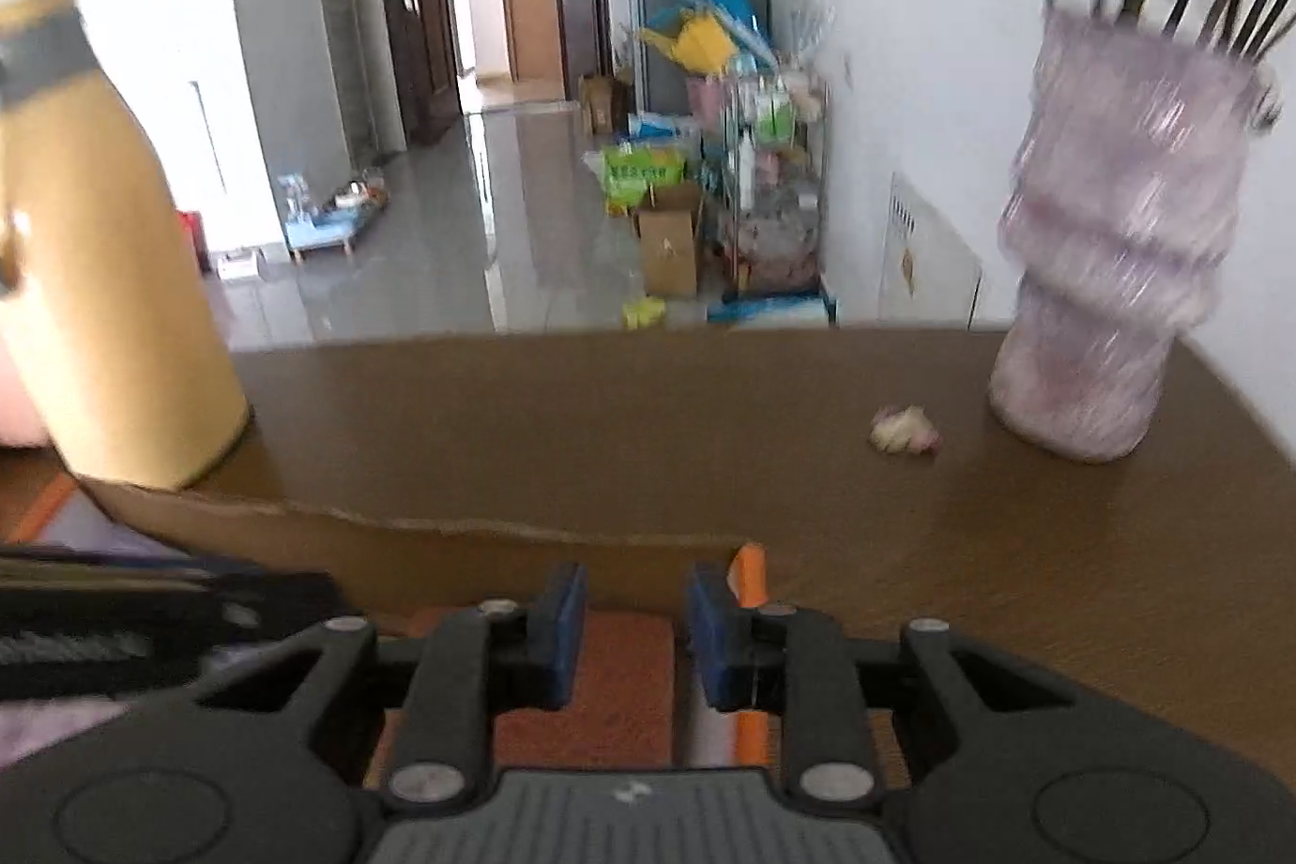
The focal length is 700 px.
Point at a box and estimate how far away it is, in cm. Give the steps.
Location: (667, 220)
Endpoints: (638, 236), (700, 240)
Size in pixels = √((700 - 638)² + (240 - 236)²) = 62 px
Real size ≈ 18.1 cm
Distance = focal length · real size / size in pixels = 700 · 18.1 / 62 = 204.4 cm
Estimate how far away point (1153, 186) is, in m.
0.247
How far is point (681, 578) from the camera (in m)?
0.244
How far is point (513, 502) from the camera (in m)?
0.349
